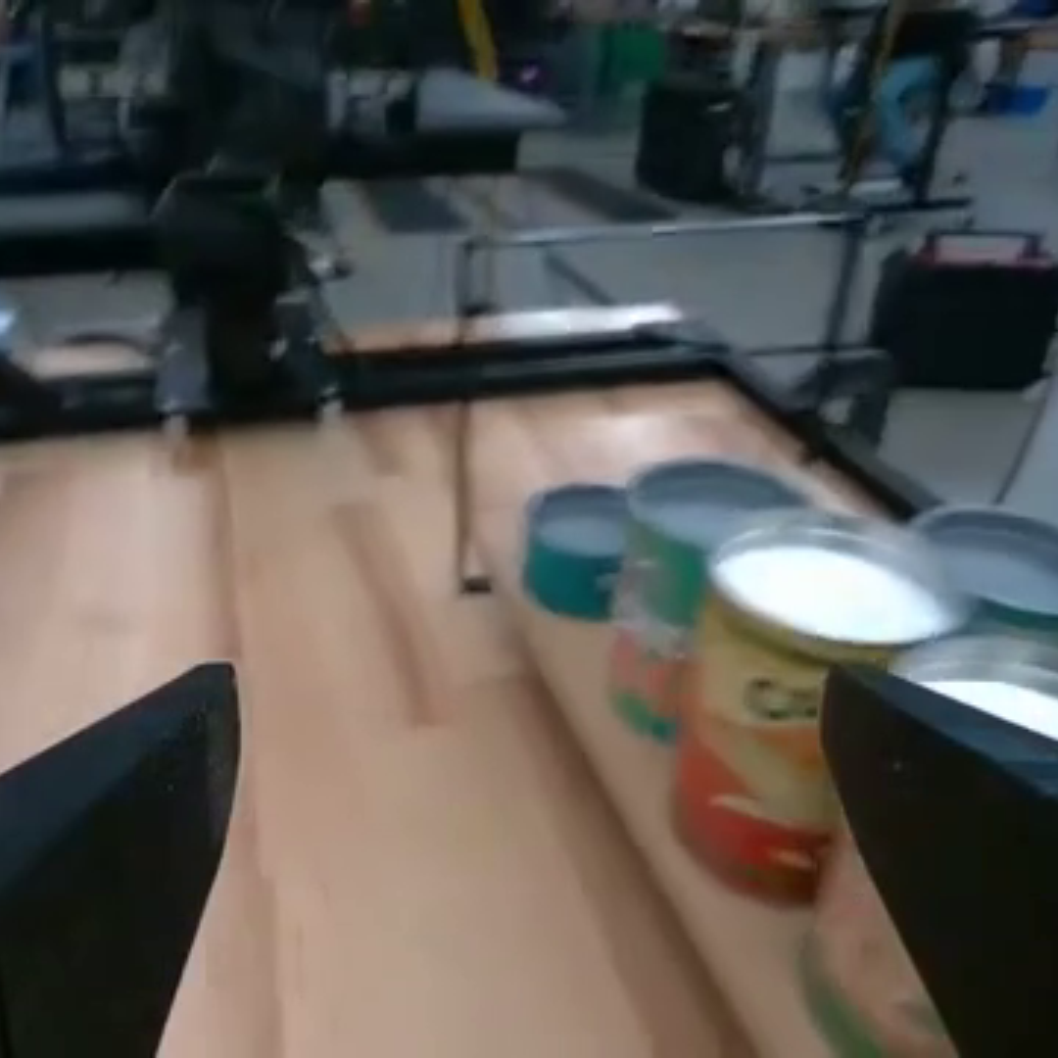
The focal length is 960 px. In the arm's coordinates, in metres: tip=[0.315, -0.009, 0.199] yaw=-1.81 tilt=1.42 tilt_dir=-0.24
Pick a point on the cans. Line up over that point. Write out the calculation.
Cans: pixel (789, 692)
Going straight down, the gripper lands: below the image
Error right in the image ≈ 0.077 m
Error up in the image ≈ 0.114 m
Image right, in the arm's axes = (cos(yaw), sin(yaw)) = (cos(-1.81), sin(-1.81)) = (-0.237, -0.972)
Image up, in the arm's axes = (-sin(yaw), cos(yaw)) = (0.972, -0.237)
Move = error right × image right + error up × image up = 0.077 × (-0.237, -0.972) + 0.114 × (0.972, -0.237) = (0.093, -0.102) m
Target = tip + move = (0.315, -0.009) + (0.093, -0.102) = (0.408, -0.111) m
Distance to move = √(0.093² + (-0.102)²) = 0.138 m
Lined up already (within 0.02 m)? 0.138 ≥ 0.02, so no
